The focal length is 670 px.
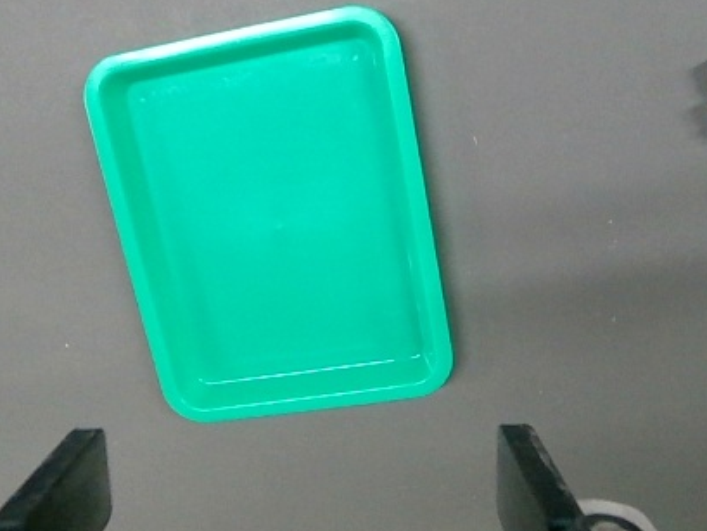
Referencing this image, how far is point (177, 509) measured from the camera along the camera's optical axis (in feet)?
2.250

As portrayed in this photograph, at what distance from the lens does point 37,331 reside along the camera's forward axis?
643mm

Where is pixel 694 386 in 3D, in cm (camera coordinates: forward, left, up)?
(59.2, -29.7, -10.5)

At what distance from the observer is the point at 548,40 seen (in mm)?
519

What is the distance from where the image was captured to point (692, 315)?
57.3 cm

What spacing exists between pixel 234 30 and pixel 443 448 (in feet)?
1.362

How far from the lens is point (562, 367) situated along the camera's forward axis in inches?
23.58

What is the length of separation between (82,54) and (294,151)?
20.1cm

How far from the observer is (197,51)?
0.531m

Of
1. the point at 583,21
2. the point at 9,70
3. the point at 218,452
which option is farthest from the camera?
the point at 218,452

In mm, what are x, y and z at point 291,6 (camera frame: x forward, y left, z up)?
(530, 51, 211)

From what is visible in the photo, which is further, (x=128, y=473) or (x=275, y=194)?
(x=128, y=473)

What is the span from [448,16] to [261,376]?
0.358 meters

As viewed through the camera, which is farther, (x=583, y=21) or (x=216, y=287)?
(x=216, y=287)

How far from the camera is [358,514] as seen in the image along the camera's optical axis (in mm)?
665

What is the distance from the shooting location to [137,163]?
57.7 centimetres

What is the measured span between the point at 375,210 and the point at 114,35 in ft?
0.874

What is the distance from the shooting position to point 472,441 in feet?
2.066

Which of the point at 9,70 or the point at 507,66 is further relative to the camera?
the point at 9,70

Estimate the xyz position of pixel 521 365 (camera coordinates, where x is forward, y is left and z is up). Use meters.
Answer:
(0.603, -0.148, -0.088)

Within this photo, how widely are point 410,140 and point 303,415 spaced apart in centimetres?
28.1

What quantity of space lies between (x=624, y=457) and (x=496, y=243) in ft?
0.766

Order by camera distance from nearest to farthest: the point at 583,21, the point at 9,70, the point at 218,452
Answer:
the point at 583,21, the point at 9,70, the point at 218,452
